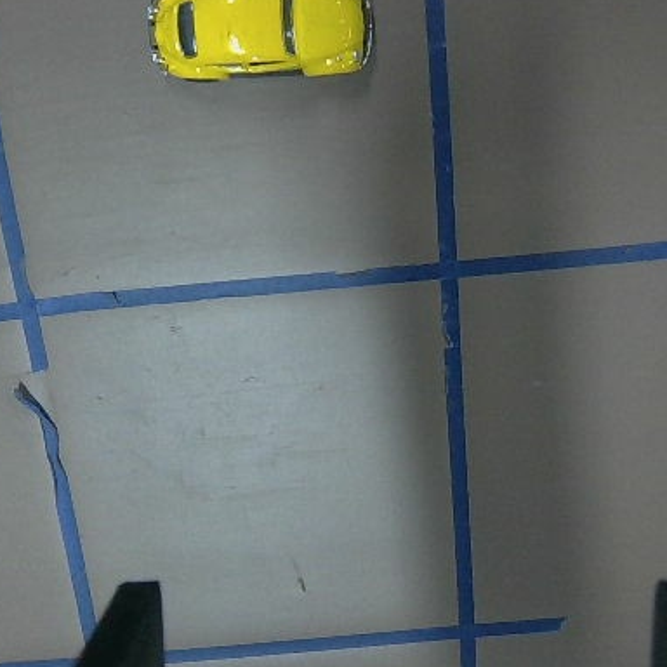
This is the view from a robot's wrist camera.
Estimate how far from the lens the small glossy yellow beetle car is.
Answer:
approximately 39.4 cm
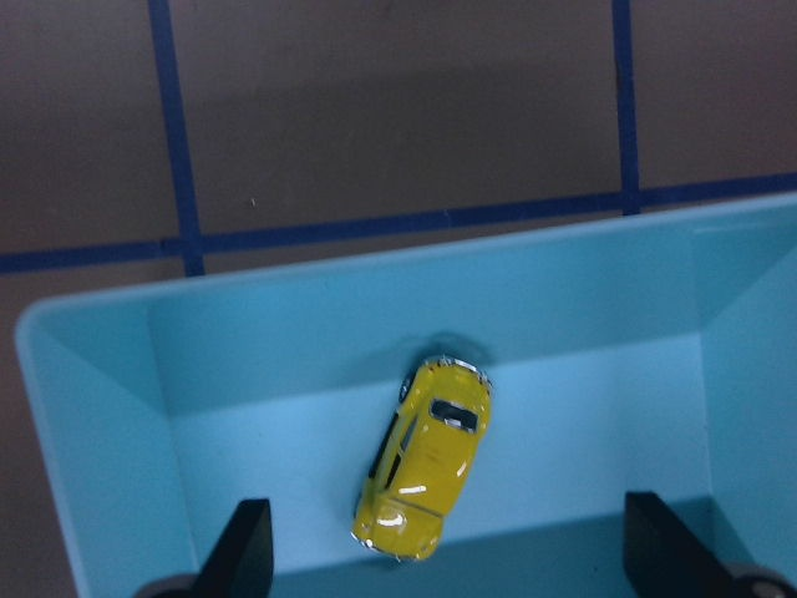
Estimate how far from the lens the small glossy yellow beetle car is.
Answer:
approximately 30.1 cm
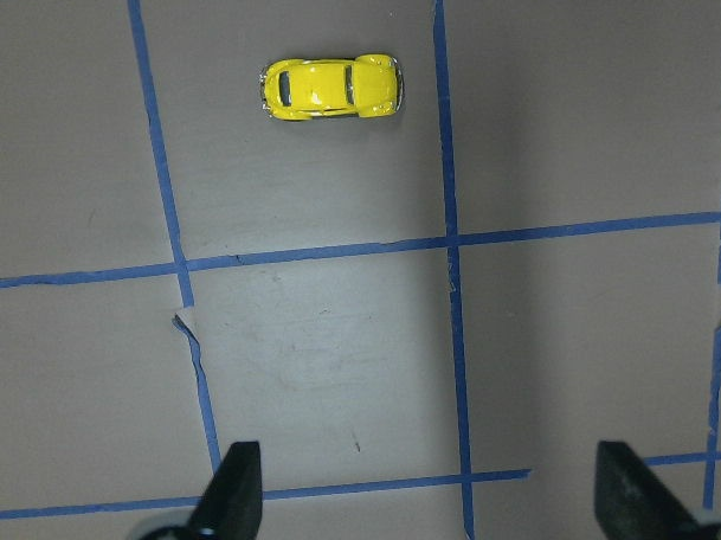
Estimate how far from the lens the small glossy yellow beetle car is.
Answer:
approximately 42.3 cm
